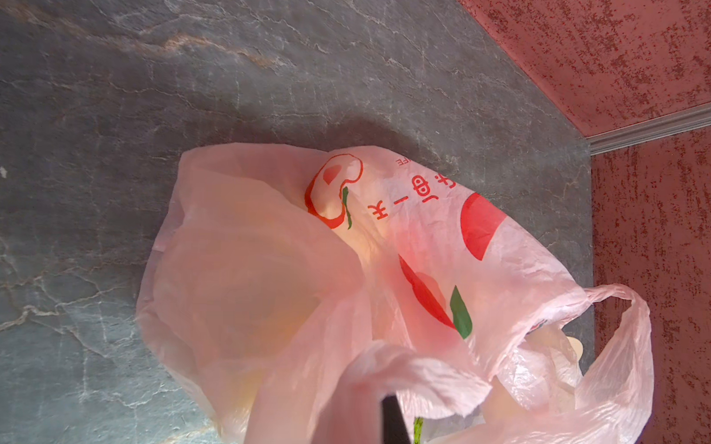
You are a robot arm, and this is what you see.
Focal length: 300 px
- Checking: how far is the surface at 222,88 from my camera right now, in cm?
- That's 24.3 cm.
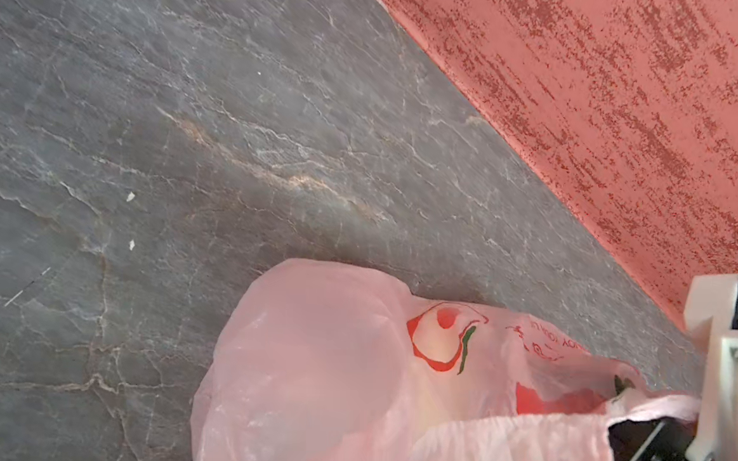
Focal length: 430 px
- Checking: how far is the surface at 214,339 from my camera right now, in cm?
- That's 25.9 cm.
